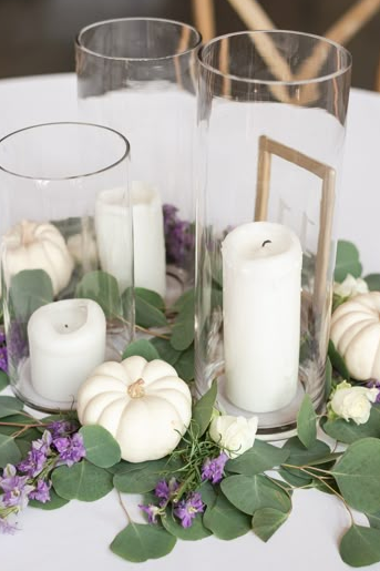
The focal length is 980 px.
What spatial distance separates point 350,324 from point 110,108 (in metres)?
0.36

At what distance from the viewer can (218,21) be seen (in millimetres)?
4117

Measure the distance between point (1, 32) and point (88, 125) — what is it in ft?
10.6

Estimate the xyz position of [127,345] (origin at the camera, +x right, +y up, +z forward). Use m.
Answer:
(-0.06, -0.06, 0.99)

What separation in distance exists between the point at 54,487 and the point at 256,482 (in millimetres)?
174

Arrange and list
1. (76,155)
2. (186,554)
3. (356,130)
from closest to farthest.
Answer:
(186,554) < (76,155) < (356,130)

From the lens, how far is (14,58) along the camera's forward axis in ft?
12.4

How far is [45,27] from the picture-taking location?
4.07 m

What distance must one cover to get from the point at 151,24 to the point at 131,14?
3171 millimetres

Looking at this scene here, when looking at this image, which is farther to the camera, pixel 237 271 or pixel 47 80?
pixel 47 80

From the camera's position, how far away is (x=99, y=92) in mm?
1074

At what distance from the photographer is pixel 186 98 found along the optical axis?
1074 millimetres

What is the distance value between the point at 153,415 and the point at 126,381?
5 centimetres

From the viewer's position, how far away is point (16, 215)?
92cm

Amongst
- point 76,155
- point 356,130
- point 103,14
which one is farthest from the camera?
point 103,14

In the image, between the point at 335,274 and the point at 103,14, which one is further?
the point at 103,14

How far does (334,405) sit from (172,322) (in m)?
0.23

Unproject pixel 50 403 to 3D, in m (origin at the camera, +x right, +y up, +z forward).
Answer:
(-0.14, -0.11, 0.95)

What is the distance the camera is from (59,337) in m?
0.93

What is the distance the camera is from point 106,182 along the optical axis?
91 cm

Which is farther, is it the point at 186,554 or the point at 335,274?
the point at 335,274

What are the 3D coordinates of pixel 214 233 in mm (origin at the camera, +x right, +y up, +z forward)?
(23, 49, 914)

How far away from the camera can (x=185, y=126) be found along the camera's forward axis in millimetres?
1091
